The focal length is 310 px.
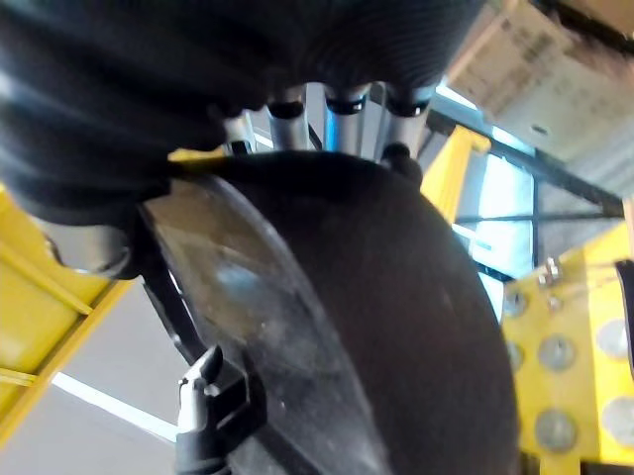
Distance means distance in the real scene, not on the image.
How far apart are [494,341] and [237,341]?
12.5 centimetres

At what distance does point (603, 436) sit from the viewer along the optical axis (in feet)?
1.985

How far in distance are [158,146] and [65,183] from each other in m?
0.022

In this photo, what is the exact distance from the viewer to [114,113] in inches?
2.11

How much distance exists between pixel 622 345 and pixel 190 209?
0.921 m

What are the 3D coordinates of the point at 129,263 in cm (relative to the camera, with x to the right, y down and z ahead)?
(-5.5, 0.4, 10.0)

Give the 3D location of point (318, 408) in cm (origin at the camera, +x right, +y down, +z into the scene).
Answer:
(0.7, 6.7, 13.4)

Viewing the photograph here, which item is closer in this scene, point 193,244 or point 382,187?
point 382,187

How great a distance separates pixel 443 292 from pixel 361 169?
0.034 m

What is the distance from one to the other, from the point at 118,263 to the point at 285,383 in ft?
0.307

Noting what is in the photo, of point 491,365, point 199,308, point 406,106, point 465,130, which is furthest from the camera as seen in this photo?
point 465,130

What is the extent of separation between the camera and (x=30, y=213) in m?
0.077

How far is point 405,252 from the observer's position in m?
0.066

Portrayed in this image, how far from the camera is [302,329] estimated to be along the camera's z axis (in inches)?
4.10

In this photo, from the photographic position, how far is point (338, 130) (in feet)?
0.404

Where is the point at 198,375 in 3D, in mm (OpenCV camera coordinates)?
(-68, 82, 208)

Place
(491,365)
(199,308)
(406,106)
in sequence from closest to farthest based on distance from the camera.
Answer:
(491,365) → (406,106) → (199,308)

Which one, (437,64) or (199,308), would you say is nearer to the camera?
(437,64)

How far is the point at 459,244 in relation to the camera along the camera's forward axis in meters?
0.085

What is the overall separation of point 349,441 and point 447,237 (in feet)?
0.307

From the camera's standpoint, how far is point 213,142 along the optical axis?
65mm

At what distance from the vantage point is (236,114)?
0.208 feet

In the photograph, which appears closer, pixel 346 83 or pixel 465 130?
pixel 346 83
